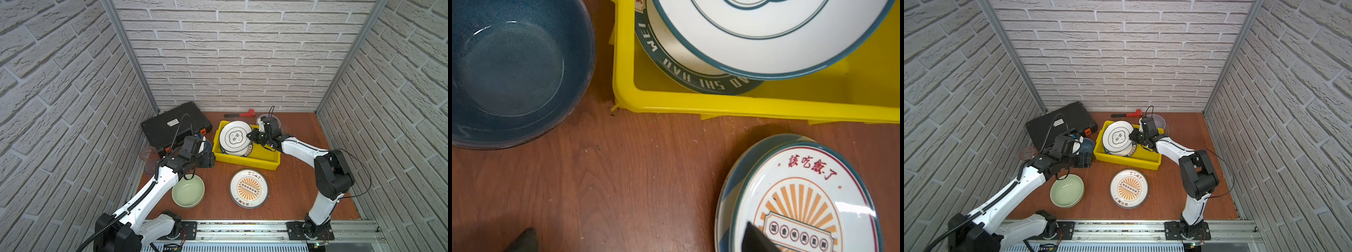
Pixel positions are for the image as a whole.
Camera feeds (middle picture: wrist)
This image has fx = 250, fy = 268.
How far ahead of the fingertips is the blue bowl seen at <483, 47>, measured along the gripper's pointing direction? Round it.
6 inches
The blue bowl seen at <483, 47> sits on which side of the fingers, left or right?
left
